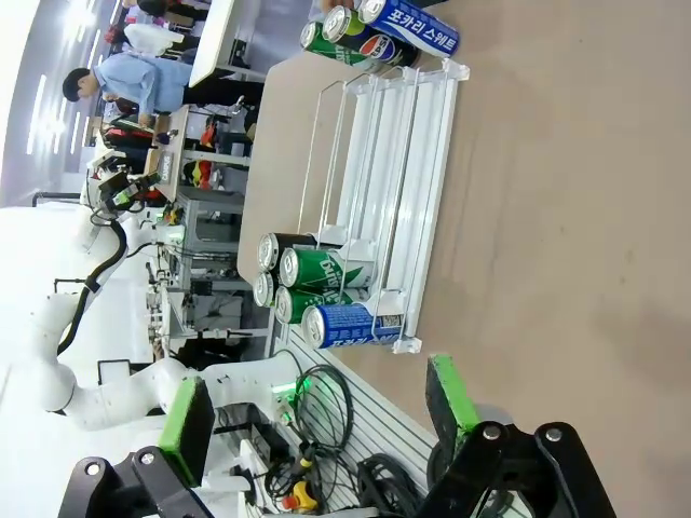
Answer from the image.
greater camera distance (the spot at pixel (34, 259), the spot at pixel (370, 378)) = The spot at pixel (34, 259).
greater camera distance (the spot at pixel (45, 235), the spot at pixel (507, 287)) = The spot at pixel (45, 235).
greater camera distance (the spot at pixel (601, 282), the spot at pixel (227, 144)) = The spot at pixel (227, 144).
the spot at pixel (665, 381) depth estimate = 25.4 centimeters.
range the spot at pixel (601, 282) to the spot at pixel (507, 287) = 11.0 centimeters.
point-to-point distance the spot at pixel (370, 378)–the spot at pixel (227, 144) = 293.4 centimeters.
